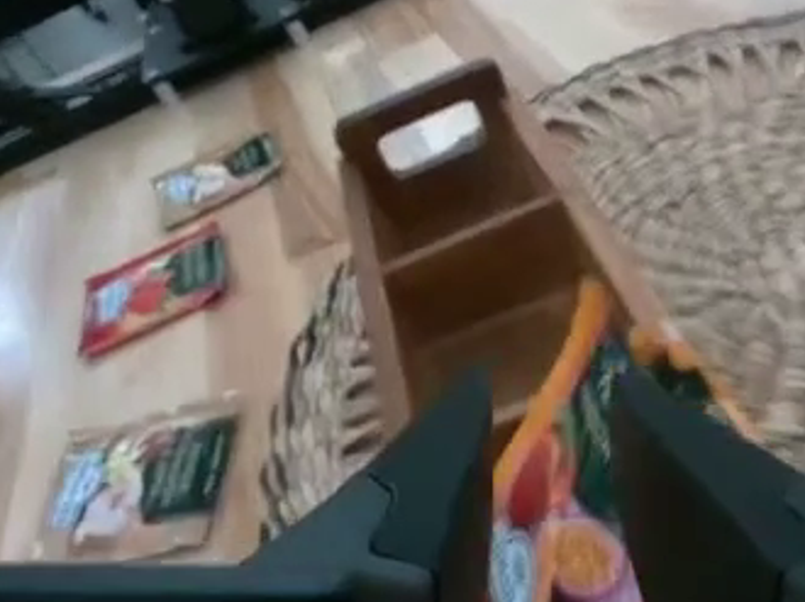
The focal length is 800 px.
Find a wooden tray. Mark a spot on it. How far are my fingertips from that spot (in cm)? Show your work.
Where the fingertips would meet: at (552, 398), depth ≈ 10.9 cm
Wooden tray: at (481, 235), depth ≈ 25.6 cm
Ahead = object depth - fingertip depth = 25.6 - 10.9 = 14.7 cm
Right of the fingertips ≈ -0.8 cm
Down from the fingertips ≈ -2.8 cm
Distance = √(ahead² + right² + down²) = √(14.7² + (-0.8)² + (-2.8)²) = 15.0 cm
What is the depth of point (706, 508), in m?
0.07
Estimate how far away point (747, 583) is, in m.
0.07
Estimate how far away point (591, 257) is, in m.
0.23
